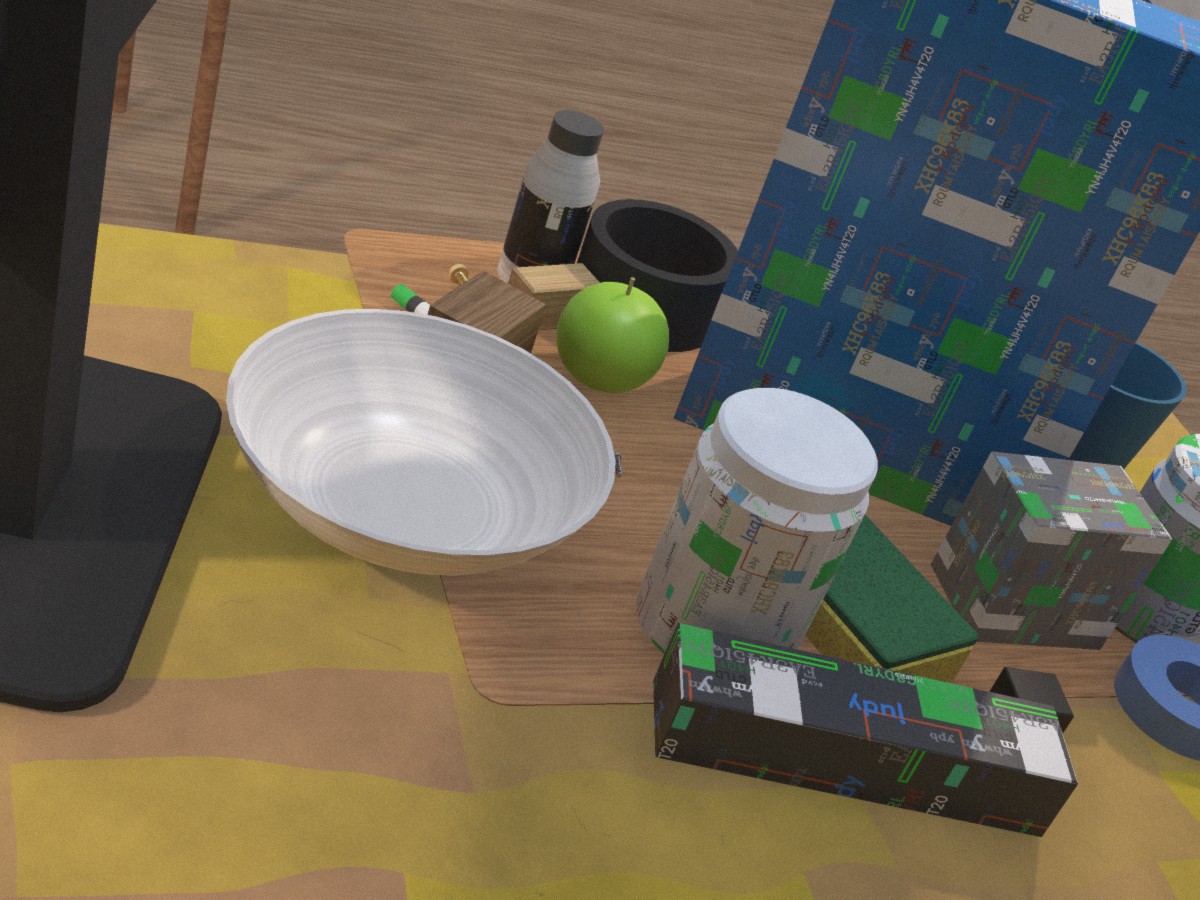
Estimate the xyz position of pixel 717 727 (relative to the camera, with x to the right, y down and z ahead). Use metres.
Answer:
(0.049, 0.116, 0.667)

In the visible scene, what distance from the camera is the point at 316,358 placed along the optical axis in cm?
78.3

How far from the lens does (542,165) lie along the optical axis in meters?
0.913

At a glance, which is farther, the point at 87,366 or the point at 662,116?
the point at 662,116

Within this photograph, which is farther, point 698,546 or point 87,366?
point 87,366

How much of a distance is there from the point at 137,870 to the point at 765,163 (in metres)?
2.735

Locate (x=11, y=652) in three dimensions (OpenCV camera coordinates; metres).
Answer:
(-0.227, 0.078, 0.613)

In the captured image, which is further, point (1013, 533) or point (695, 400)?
point (695, 400)

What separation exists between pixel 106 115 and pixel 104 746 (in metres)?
0.239

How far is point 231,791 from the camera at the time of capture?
603 mm

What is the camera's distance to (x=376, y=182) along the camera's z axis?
264.7 centimetres

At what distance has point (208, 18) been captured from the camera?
84.56 inches

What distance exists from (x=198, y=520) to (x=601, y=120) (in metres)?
2.481

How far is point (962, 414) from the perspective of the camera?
2.773 feet

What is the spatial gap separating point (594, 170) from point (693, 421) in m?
0.159

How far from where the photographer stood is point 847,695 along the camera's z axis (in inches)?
27.08

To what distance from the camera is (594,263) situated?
0.934 m
